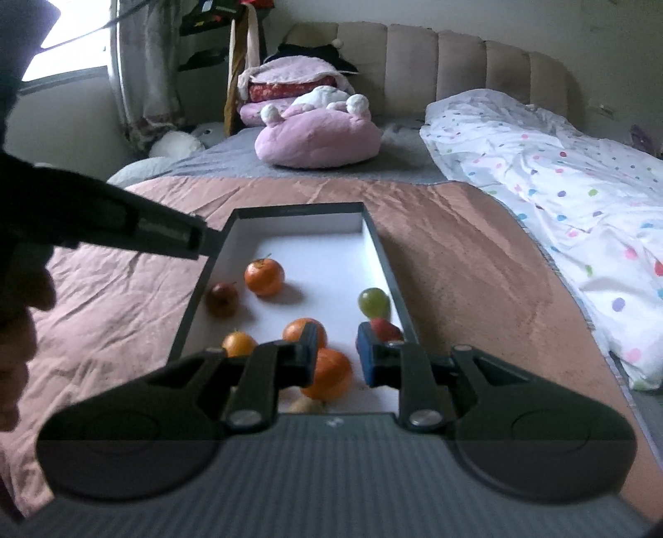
Tell me which of the spot at <185, 31> and the green fruit near <373, 301> is more distant from the lens. Answer in a sentence. The spot at <185, 31> is farther.
Depth reading at the dark red fruit near <222, 299>? Report lengths in cm. Answer in a sentence. It's 26.7 centimeters away.
Is the camera more than 4.9 centimeters away from the spot at <112, 227>? Yes
How far is the green fruit near <373, 301> from the large orange near <331, 375>? Report lengths in cm. Tell me briefly. Approximately 9.7 centimeters.
Pick the nearer of the large orange near <331, 375> and the tray near <298, 209>. Tell me briefly. The large orange, by the look of it.
